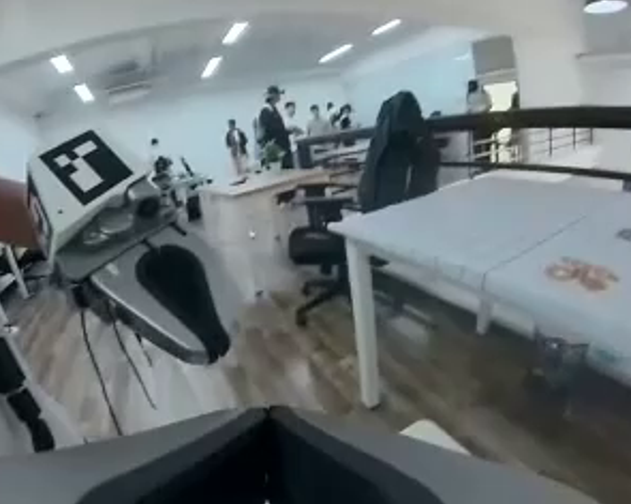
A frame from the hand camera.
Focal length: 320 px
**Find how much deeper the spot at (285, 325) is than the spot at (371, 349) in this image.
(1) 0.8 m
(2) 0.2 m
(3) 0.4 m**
1

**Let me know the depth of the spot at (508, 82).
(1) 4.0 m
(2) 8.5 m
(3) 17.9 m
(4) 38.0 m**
1

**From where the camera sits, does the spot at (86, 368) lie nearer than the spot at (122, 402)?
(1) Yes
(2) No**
2

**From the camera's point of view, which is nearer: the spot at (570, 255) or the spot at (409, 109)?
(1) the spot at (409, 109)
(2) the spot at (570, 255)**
2

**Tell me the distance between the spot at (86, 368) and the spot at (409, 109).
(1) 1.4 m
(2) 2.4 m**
2

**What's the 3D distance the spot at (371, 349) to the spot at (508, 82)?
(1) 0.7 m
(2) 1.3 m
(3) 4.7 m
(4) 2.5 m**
3

